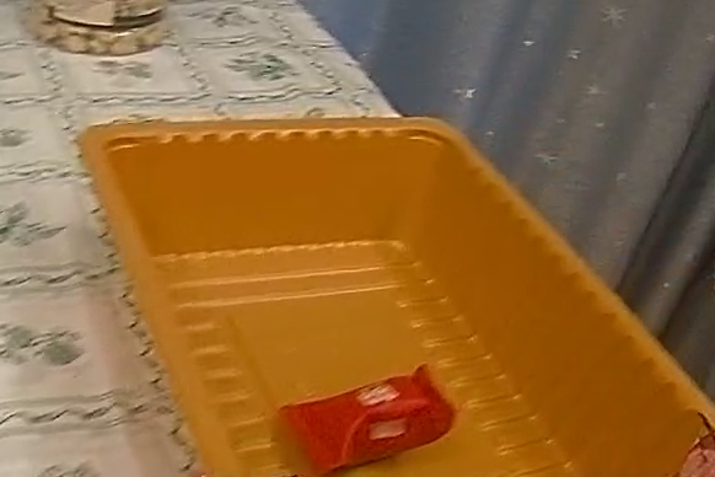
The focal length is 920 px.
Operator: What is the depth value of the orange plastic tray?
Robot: About 485 mm
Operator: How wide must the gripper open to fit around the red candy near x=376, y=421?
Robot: About 31 mm
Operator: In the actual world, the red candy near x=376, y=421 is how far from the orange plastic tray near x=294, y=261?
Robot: About 140 mm
